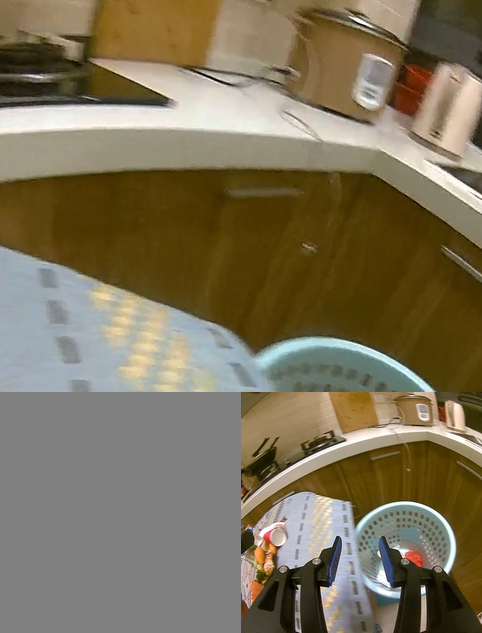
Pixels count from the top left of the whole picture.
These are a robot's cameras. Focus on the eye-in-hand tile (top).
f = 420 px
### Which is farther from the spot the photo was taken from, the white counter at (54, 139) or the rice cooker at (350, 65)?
Probably the rice cooker.

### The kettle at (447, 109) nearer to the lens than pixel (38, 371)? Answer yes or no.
no

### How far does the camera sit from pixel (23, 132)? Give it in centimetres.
Somewhere near 34.8 cm.

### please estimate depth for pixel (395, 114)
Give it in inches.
It's 49.9 in away.

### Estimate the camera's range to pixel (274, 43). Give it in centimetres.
Close to 121.4 cm.

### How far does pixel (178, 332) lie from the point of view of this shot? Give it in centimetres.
Pixel (178, 332) sits about 31.1 cm away.

